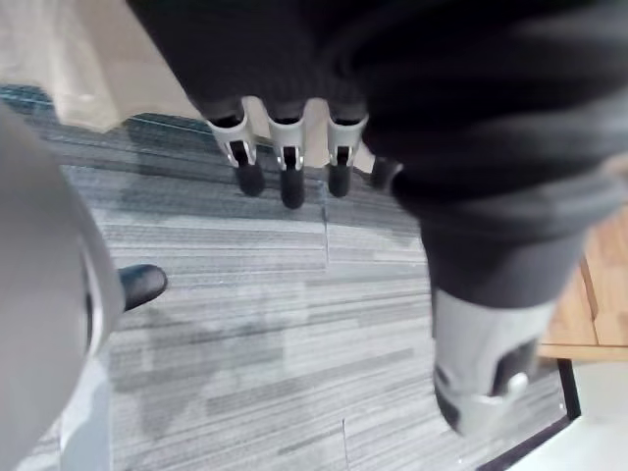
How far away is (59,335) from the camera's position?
164 millimetres

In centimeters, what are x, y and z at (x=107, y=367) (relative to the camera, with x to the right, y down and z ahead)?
(-34.0, 18.8, 46.8)

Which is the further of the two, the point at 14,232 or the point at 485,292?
the point at 14,232

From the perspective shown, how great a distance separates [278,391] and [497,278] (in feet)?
2.000

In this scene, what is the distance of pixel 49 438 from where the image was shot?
0.417 metres

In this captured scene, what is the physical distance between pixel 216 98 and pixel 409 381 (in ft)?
2.697

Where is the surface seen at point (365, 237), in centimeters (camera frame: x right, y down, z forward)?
(11.1, -2.4, 79.2)

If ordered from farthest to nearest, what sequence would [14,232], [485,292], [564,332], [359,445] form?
1. [564,332]
2. [359,445]
3. [14,232]
4. [485,292]

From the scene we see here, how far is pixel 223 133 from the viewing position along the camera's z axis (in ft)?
0.413

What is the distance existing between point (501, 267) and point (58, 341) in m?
0.214

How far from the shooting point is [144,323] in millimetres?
503

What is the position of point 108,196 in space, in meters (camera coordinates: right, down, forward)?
(-0.367, -0.086, 0.507)

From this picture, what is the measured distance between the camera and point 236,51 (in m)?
0.067

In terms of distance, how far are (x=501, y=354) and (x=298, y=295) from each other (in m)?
0.596

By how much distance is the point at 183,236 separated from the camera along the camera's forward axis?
556 mm

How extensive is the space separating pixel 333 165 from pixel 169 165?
527 mm

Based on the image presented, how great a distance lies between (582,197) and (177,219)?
59.8 centimetres

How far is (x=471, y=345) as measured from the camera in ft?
0.249

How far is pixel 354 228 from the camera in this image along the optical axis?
78.1cm

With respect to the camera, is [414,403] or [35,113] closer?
[35,113]

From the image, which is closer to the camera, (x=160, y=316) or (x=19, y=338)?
(x=19, y=338)

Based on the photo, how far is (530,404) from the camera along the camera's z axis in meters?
1.018

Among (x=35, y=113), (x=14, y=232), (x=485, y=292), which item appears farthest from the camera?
(x=35, y=113)
